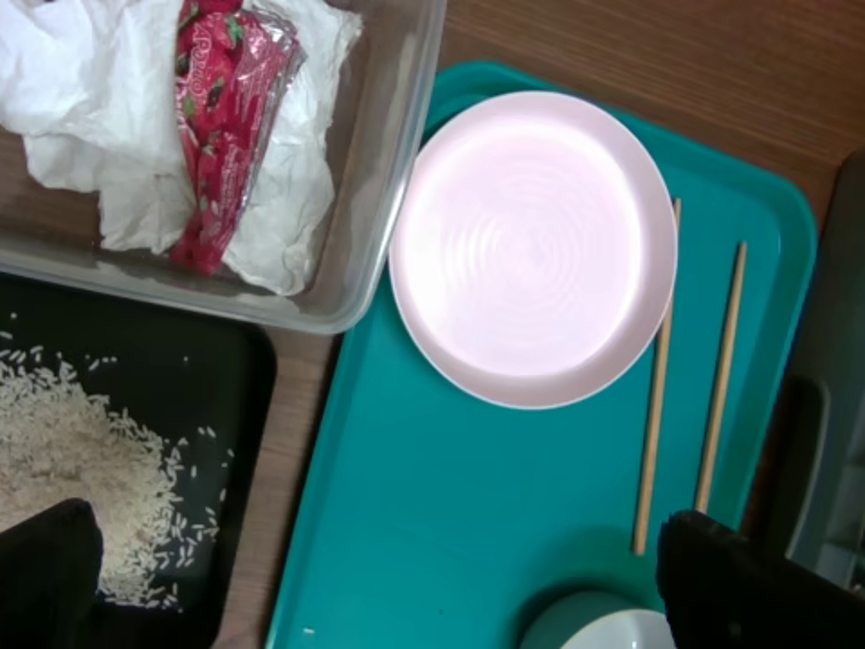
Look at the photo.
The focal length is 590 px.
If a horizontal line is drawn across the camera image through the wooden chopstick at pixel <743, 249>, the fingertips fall below it.
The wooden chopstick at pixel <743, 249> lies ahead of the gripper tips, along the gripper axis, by 314mm.
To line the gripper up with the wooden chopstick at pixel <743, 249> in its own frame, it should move 250mm right and 57mm down.
